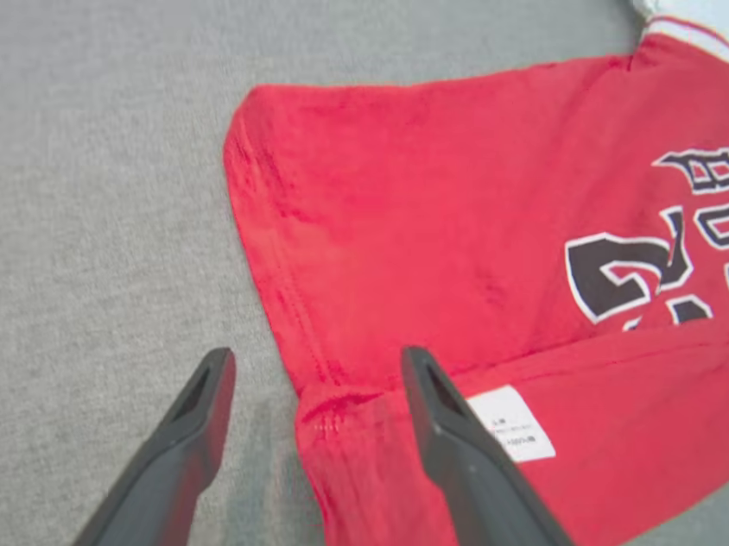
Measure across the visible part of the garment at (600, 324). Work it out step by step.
Physical span ≈ 22.9 cm
Endpoints: (531, 68), (655, 525)
Span in the image = √((655 − 531)² + (525 − 68)²) = 474 px
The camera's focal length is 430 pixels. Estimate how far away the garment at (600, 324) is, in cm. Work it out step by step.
Depth = focal length × physical span ÷ span in the image = 430 × 22.9 ÷ 474 = 20.8 cm
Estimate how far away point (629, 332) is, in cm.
18.2
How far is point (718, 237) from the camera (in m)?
0.21
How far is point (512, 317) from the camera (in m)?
0.19
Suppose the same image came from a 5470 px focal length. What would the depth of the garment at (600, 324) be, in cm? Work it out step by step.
Depth = focal length × physical span ÷ span in the image = 5470 × 22.9 ÷ 474 = 264.3 cm
